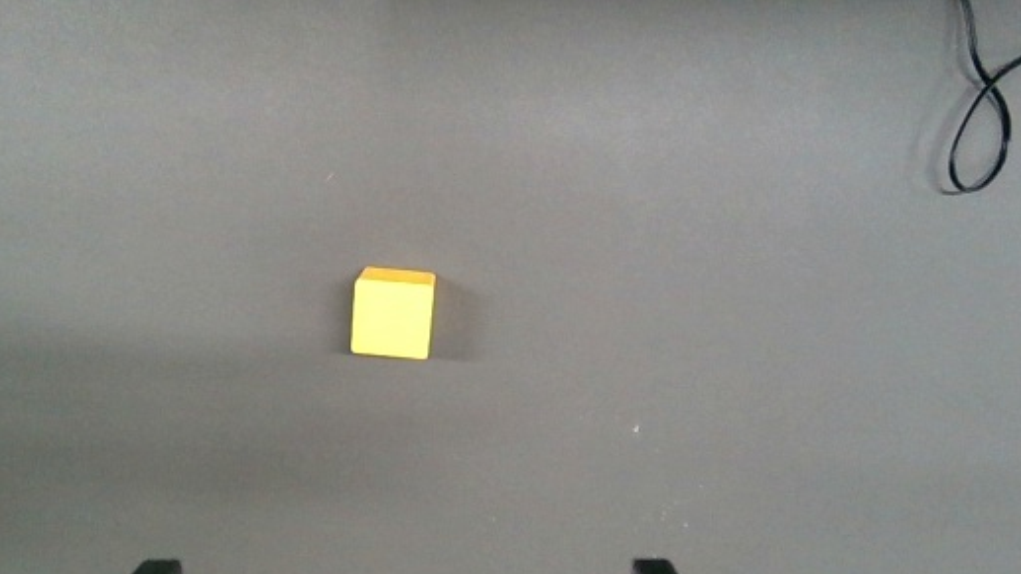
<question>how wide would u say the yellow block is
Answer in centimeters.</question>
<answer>5.1 cm.</answer>
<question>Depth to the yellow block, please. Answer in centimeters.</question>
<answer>50.0 cm.</answer>
